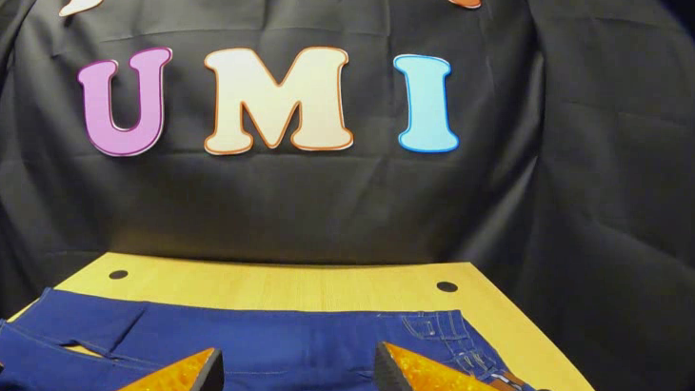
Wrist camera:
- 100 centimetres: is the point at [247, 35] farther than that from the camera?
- No.
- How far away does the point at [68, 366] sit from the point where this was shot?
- 25 centimetres.
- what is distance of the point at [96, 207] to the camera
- 59 centimetres.
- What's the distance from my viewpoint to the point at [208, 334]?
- 44 centimetres.
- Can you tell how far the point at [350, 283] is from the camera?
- 66 centimetres.
